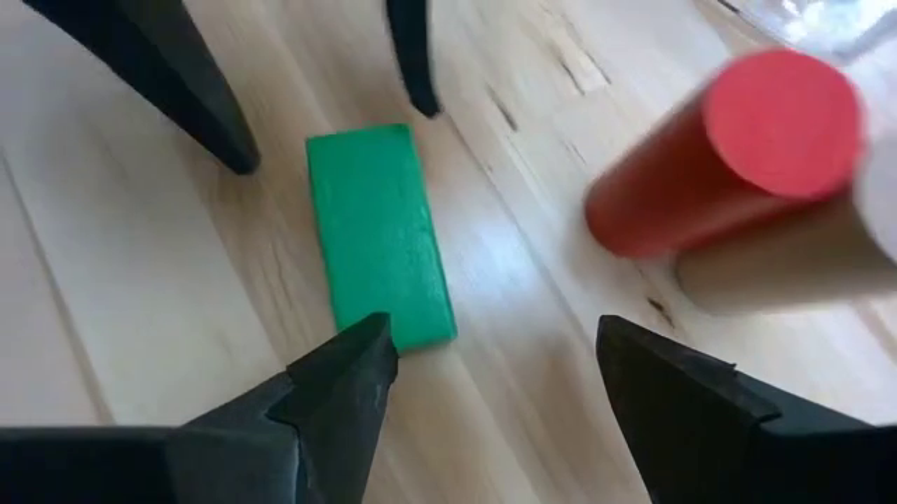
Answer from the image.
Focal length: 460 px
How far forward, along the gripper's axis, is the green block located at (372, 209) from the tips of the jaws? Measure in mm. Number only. 22
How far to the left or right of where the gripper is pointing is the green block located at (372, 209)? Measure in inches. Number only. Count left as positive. +1.3
